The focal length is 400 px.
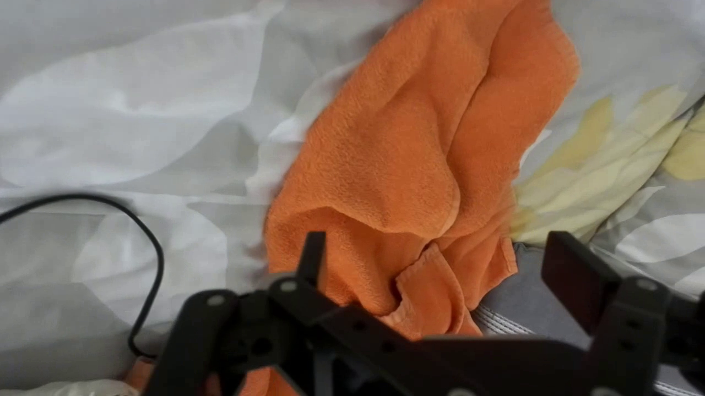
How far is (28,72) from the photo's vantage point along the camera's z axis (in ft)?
0.576

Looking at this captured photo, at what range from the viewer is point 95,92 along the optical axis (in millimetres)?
192

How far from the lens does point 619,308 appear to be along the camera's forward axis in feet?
0.316

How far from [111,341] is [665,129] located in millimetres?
608

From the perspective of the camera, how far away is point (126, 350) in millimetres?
299

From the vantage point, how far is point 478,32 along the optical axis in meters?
0.264

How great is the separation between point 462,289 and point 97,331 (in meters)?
0.337

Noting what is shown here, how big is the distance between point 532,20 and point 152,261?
308 mm

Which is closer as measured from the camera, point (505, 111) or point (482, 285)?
point (505, 111)

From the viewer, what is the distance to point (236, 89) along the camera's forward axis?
0.737 feet

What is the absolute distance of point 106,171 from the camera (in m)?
0.215

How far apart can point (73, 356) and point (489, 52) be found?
0.358 metres

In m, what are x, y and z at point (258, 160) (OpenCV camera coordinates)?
(-0.062, -0.025, 0.259)

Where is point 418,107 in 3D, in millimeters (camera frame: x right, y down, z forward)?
(44, -64, 277)

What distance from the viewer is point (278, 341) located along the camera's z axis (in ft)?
0.379

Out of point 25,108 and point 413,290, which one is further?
point 413,290

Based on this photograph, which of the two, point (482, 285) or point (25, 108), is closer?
point (25, 108)

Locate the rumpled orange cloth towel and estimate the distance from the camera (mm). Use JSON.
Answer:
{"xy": [396, 151], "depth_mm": 281}
